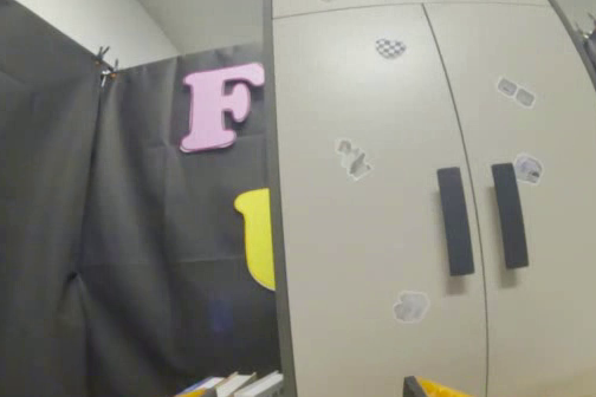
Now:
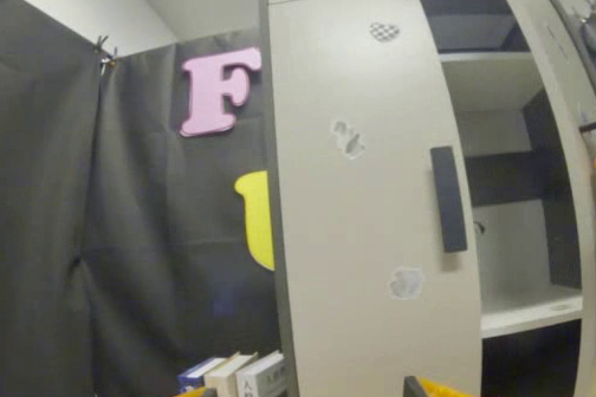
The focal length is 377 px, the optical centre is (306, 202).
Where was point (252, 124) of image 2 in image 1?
[253, 141]
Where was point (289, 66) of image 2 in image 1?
[292, 82]
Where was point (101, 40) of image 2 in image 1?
[102, 51]
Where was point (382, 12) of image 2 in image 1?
[388, 28]
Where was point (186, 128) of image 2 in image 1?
[185, 143]
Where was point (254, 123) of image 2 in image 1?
[256, 140]
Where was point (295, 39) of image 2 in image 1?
[299, 54]
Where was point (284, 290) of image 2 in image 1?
[285, 309]
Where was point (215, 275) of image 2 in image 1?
[214, 294]
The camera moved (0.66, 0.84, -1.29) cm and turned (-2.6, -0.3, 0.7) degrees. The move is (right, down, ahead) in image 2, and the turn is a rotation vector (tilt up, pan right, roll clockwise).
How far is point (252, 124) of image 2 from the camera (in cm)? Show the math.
Match in image 1: (253, 141)
Lens distortion: too large to triangulate
Depth by eye ~ 118.4 cm
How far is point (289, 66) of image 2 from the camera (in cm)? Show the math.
Match in image 1: (292, 82)
Lens distortion: too large to triangulate
Depth by eye ~ 56.4 cm
